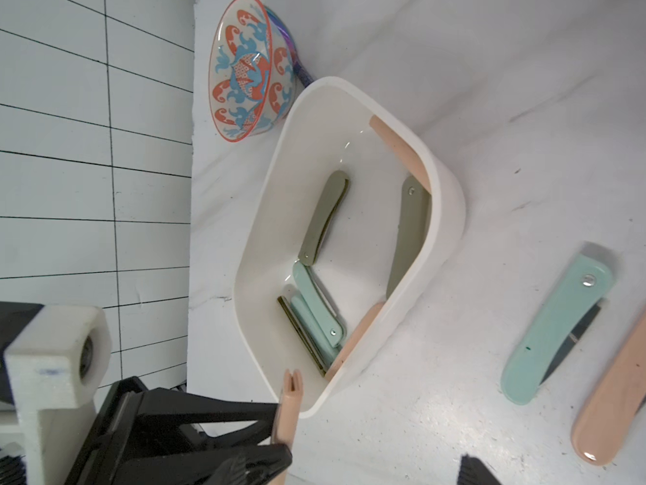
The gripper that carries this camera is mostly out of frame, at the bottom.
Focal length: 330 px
In its own frame, the gripper should go toward the patterned bowl at pixel (244,74) by 0.123 meters to the left and 0.126 meters up.
Along the tool axis, the patterned bowl at pixel (244,74) sits beyond the tool tip by 0.369 meters.
